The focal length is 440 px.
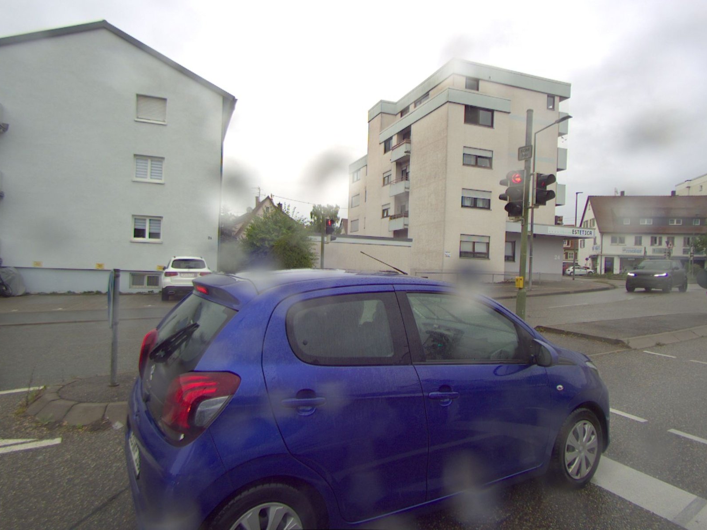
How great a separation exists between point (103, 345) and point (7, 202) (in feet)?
22.6

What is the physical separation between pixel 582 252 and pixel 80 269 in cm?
7681

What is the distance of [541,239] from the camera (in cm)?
3489

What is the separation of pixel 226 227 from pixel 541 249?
42.6m

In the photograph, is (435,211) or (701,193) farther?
(701,193)

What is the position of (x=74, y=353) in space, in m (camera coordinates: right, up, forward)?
(-12.02, -3.67, 18.28)

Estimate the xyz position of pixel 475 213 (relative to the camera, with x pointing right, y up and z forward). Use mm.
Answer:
(8408, 3431, 30471)

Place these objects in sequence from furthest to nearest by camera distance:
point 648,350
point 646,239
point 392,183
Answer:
point 646,239 → point 392,183 → point 648,350

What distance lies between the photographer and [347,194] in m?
52.1

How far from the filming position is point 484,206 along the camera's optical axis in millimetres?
30754

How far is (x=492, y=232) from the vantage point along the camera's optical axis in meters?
31.0

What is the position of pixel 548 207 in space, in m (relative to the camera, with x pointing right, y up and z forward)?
(15.45, 4.39, 35.15)

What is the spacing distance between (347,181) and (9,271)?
3891 cm

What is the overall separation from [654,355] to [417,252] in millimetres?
25035

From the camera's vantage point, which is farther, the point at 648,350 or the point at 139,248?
the point at 139,248

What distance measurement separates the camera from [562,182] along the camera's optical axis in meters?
35.7

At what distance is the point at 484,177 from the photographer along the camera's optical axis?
1213 inches

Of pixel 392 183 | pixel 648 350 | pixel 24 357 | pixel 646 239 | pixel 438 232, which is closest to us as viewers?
pixel 648 350

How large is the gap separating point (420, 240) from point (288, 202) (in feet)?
49.9

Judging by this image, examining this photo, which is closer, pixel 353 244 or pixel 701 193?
pixel 353 244

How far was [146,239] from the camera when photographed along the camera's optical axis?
1939 cm

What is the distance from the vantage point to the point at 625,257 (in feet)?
228

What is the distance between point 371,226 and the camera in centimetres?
4031
